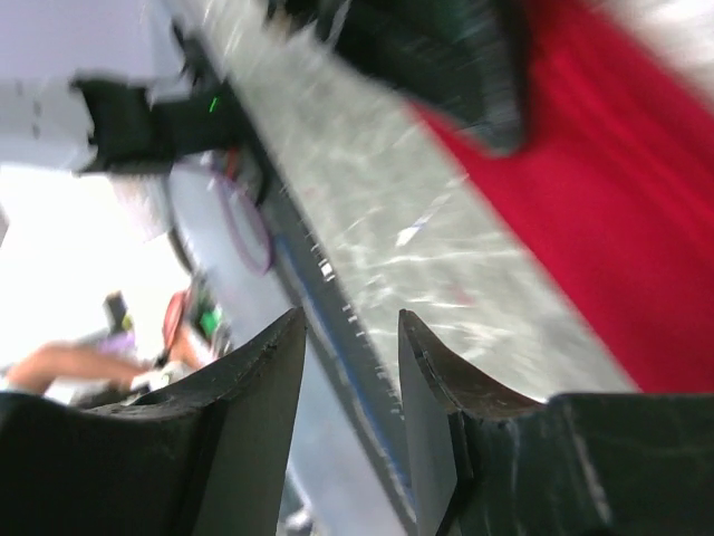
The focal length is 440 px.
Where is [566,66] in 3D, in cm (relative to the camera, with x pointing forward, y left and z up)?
(14.9, -6.9, 6.8)

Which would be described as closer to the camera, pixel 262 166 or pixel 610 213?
pixel 610 213

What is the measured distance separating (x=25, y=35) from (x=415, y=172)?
636 mm

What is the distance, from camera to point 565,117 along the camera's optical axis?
0.154 metres

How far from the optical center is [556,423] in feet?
0.107

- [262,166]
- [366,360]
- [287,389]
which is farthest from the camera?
[262,166]

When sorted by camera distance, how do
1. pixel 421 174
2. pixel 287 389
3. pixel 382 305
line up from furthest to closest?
pixel 382 305 → pixel 421 174 → pixel 287 389

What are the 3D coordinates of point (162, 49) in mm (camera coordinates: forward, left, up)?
(624, 291, 309)

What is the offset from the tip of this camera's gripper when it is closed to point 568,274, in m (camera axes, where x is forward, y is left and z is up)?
(0.025, -0.086, 0.015)

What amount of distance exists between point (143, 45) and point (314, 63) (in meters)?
0.519

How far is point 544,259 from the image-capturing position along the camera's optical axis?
0.598 feet

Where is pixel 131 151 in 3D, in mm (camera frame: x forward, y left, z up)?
(386, 208, 101)

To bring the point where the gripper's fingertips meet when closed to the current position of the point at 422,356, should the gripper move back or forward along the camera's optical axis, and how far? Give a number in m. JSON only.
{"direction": "back", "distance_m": 0.049}

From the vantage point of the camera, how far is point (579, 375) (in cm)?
19.6

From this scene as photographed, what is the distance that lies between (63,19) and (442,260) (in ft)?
2.125

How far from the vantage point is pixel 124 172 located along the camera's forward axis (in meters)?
0.401

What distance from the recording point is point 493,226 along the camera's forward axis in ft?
0.691

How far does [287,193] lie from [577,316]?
11.45 inches

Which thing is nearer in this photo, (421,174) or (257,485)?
(257,485)

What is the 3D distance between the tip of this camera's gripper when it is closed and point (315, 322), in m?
0.292

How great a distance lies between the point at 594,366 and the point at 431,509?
14.4 cm

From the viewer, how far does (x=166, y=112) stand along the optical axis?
417 mm

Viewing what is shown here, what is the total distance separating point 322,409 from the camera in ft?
1.678

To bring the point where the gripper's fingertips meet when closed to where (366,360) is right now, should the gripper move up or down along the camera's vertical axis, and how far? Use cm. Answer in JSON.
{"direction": "down", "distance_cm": 6.3}

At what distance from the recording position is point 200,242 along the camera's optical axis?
81.5 centimetres

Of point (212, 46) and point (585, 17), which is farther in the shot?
point (212, 46)

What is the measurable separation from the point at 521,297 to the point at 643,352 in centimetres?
6.2
